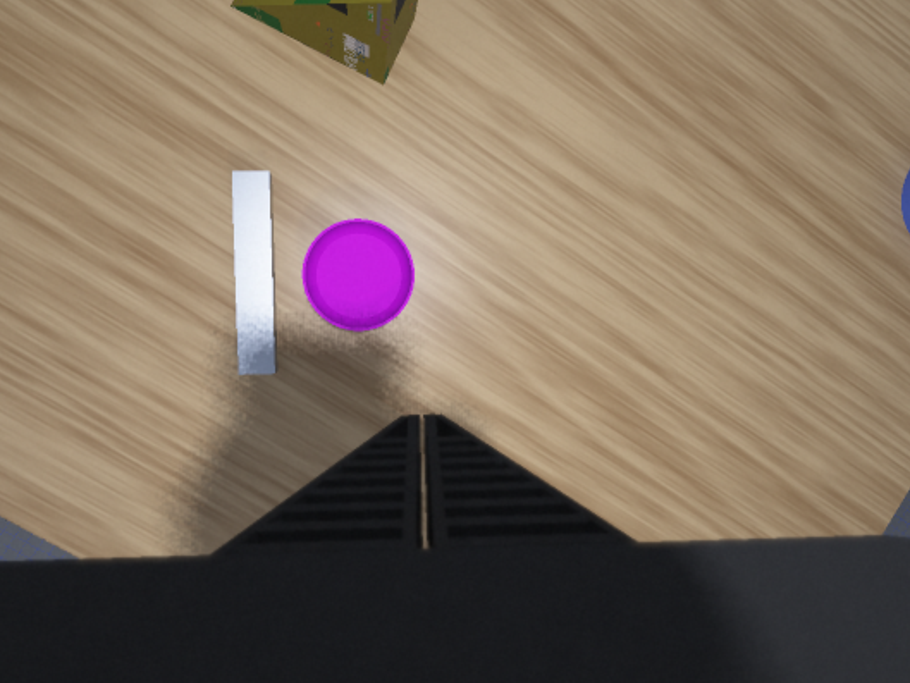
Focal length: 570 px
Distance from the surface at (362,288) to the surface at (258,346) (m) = 0.077
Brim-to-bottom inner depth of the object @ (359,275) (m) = 0.015
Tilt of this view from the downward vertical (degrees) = 10
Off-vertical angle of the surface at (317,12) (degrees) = 1
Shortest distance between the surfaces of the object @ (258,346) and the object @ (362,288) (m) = 0.020
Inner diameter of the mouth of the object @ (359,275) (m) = 0.068
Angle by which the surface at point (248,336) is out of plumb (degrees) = 90
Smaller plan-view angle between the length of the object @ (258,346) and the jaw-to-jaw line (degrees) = 90
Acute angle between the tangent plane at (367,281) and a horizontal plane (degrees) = 0
